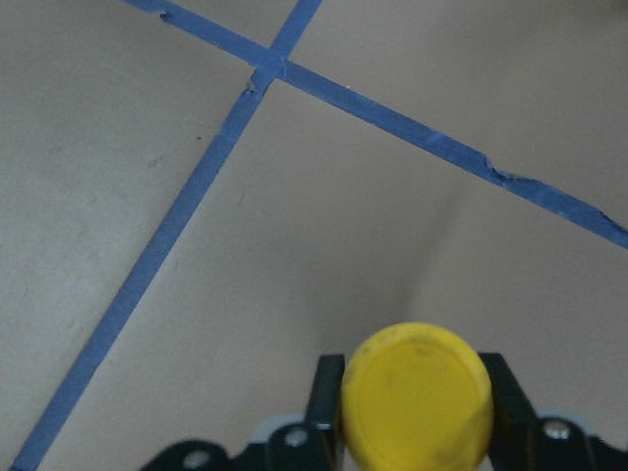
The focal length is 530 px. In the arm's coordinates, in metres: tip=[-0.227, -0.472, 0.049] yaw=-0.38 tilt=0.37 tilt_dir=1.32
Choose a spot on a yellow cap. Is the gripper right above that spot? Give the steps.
Yellow cap: at (416, 393)
Where the gripper would land: (410, 391)
Error right in the picture ≈ 0.001 m
Error up in the picture ≈ 0.002 m
Picture right, in the arm's axes = (cos(yaw), sin(yaw)) = (cos(-0.38), sin(-0.38)) = (0.929, -0.371)
Picture up, in the arm's axes = (-sin(yaw), cos(yaw)) = (0.371, 0.929)
Move = error right × picture right + error up × picture up = 0.001 × (0.929, -0.371) + 0.002 × (0.371, 0.929) = (0.002, 0.001) m
Goal = tip + move = (-0.227, -0.472) + (0.002, 0.001) = (-0.225, -0.471) m
Distance to move = √(0.002² + 0.001²) = 0.002 m
Lined up (within 0.02 m)? 0.002 < 0.02, so yes
